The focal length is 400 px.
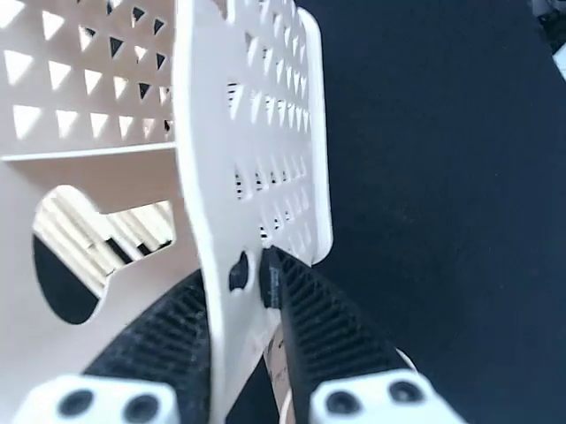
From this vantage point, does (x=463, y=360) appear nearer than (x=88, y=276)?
No

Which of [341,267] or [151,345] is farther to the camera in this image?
[341,267]

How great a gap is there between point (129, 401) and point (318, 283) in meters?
0.057

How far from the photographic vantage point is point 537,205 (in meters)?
0.302

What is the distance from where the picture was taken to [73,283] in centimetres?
22.8

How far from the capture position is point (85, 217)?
0.741ft

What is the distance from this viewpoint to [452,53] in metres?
0.274

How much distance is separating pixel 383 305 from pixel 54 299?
206 millimetres

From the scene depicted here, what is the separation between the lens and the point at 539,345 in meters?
0.317

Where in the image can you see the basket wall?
[256,133]

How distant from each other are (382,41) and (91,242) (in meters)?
0.217

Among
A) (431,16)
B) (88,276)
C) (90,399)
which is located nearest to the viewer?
(90,399)

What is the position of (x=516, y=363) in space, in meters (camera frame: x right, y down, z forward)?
(0.186, 0.122, 0.313)

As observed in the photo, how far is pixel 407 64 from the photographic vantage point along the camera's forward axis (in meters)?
0.267

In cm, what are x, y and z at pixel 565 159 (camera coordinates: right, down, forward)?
(21.7, -3.6, 30.3)

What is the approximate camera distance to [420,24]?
26.7 centimetres

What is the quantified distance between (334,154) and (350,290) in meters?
0.092

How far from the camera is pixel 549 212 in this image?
30.5 cm
